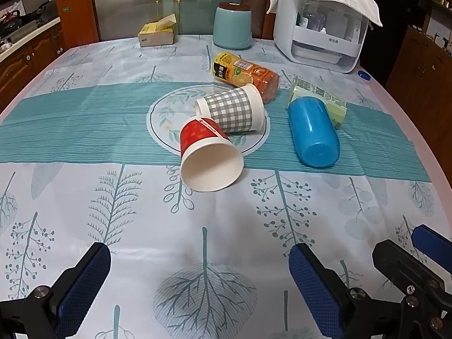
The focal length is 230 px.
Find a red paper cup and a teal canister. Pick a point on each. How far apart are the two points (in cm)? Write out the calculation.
Red paper cup: at (211, 165), depth ≈ 25.4 cm
Teal canister: at (231, 30), depth ≈ 50.9 cm
Gap in the image plane ≈ 40.8 cm
Depth gap = 50.9 − 25.4 = 25.5 cm
Straight-line distance = √(gap in the image plane² + depth gap²) = √(40.8² + 25.5²) = 48.1 cm
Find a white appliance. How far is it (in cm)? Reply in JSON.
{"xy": [317, 31], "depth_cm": 42.5}
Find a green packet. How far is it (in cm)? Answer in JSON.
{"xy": [300, 87], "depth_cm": 32.7}
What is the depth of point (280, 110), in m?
0.377
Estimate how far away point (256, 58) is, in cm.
52.9
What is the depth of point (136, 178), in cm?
28.5
